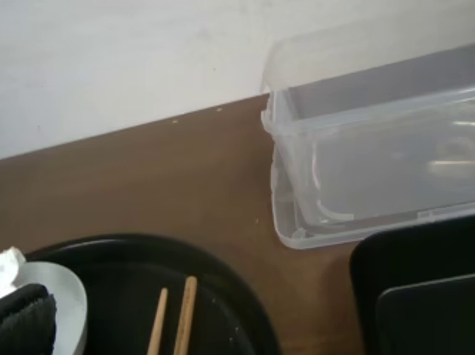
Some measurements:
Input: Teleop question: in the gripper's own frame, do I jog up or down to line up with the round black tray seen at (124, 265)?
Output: down
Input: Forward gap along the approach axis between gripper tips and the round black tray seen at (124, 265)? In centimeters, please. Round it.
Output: ~23 cm
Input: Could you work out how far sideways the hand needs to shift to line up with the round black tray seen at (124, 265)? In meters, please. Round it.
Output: left by 0.12 m
